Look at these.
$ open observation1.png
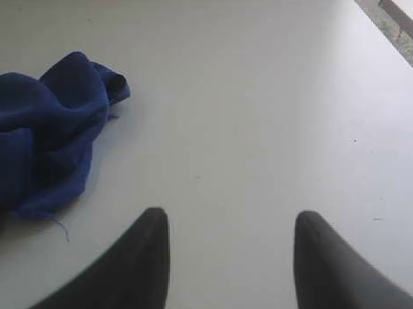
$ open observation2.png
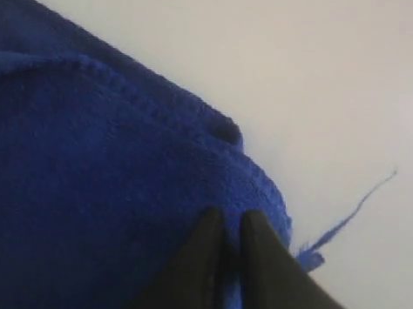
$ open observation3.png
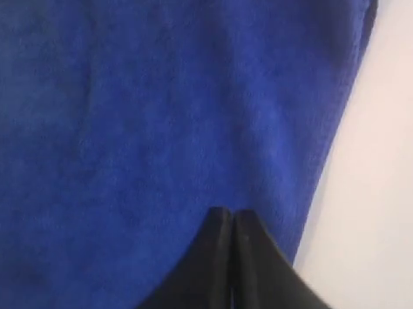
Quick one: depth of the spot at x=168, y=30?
The depth of the spot at x=168, y=30 is 24.1 centimeters.
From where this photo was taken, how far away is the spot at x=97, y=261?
Relative to the camera, the spot at x=97, y=261 sits at a depth of 24.5 centimeters.
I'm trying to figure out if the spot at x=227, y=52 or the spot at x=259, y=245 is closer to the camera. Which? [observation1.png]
Between the spot at x=259, y=245 and the spot at x=227, y=52, the nearer to the camera turns out to be the spot at x=259, y=245.
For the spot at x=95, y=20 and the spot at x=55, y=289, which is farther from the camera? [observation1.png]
Of the spot at x=95, y=20 and the spot at x=55, y=289, the more distant from the viewpoint is the spot at x=95, y=20.
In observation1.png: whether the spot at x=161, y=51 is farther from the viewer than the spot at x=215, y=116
Yes
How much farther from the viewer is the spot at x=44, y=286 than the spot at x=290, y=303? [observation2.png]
The spot at x=44, y=286 is more remote from the camera than the spot at x=290, y=303 by 6.5 centimeters.
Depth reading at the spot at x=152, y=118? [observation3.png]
Looking through the camera, the spot at x=152, y=118 is about 24.0 centimeters away.
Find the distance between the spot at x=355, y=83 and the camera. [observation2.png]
The z-distance from the camera to the spot at x=355, y=83 is 16.6 centimeters.
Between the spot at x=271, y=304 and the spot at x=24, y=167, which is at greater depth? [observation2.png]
Of the spot at x=271, y=304 and the spot at x=24, y=167, the one farther from the camera is the spot at x=24, y=167.
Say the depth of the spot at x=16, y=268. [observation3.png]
Measured from the camera, the spot at x=16, y=268 is 25.5 centimeters away.
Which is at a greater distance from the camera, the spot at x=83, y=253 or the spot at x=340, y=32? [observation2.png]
Of the spot at x=83, y=253 and the spot at x=340, y=32, the more distant from the viewpoint is the spot at x=340, y=32.
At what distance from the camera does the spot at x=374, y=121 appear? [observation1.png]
The distance between the lens and the spot at x=374, y=121 is 41.4 centimeters.
